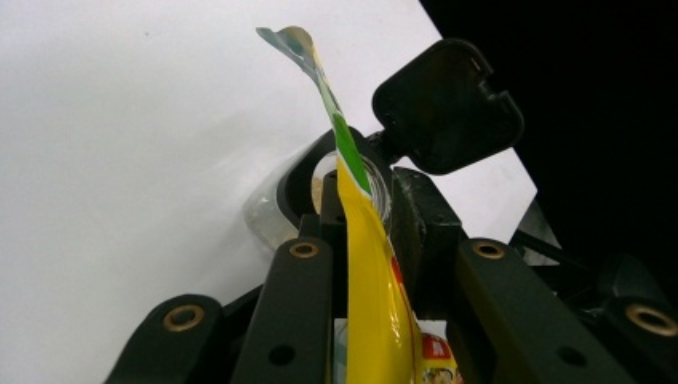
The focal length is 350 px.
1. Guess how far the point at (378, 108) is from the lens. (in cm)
Its depth is about 22.2 cm.
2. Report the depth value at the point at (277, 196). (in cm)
It's roughly 20.5 cm from the lens.
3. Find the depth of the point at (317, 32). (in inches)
The camera is 13.0 in from the point at (317, 32).
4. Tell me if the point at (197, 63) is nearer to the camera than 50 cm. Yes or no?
Yes.
